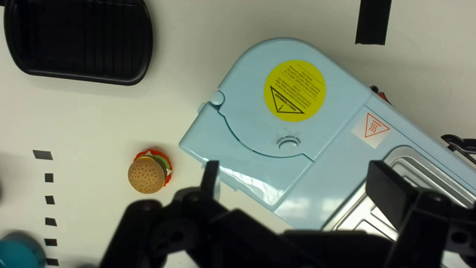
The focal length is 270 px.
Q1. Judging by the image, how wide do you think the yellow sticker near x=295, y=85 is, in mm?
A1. I'd estimate 65mm.

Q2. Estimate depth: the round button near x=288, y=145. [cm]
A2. It's roughly 30.5cm from the lens.

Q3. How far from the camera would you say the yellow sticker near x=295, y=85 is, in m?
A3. Its depth is about 0.292m.

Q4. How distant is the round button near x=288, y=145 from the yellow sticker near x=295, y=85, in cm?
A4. Straight line: 6.7cm.

